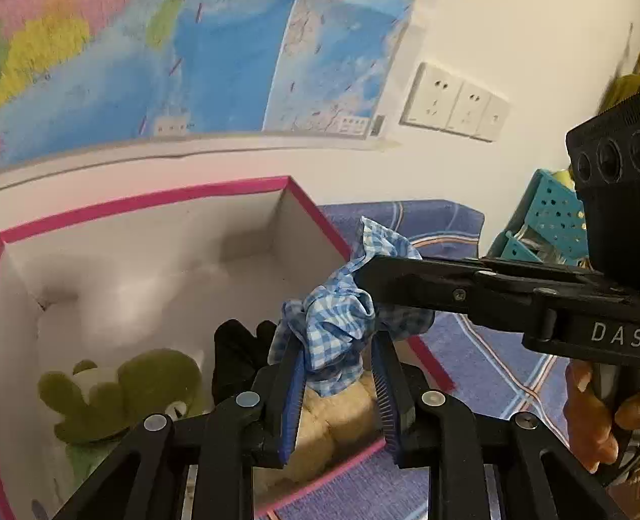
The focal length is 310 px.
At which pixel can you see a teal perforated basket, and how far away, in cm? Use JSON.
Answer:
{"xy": [551, 214], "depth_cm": 64.9}

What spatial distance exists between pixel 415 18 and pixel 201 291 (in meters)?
0.368

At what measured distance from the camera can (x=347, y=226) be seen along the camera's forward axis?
0.398 metres

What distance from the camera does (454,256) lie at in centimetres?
50.3

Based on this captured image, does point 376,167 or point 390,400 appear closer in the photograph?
point 390,400

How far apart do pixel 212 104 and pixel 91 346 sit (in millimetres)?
242

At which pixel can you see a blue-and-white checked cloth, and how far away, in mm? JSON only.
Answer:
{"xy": [334, 325], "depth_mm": 112}

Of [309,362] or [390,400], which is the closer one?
[390,400]

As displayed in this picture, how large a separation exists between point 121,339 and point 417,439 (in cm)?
27.1

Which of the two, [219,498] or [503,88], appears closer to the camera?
[219,498]

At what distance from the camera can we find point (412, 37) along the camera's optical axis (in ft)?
0.864

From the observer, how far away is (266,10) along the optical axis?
19.1cm

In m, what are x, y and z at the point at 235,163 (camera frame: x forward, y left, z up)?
(0.288, 0.084, 0.094)

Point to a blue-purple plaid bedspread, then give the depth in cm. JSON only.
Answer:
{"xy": [491, 385], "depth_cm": 30.1}

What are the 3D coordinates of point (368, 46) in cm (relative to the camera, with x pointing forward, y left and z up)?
(25.5, -4.5, 21.5)

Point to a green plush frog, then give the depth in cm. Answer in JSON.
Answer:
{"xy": [138, 385], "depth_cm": 16.4}

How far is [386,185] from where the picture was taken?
0.418m

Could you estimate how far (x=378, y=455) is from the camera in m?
0.228

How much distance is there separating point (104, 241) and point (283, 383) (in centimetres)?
23.4

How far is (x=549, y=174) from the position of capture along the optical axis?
2.068 feet

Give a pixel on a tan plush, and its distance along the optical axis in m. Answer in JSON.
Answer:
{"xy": [334, 415], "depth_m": 0.177}

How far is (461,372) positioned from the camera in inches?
12.21
